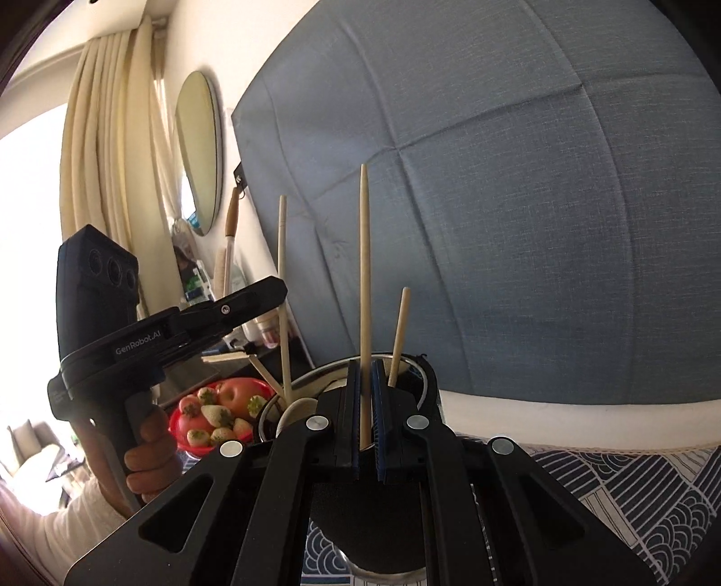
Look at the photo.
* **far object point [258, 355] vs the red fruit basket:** point [258, 355]
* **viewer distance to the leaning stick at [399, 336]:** 17.2 cm
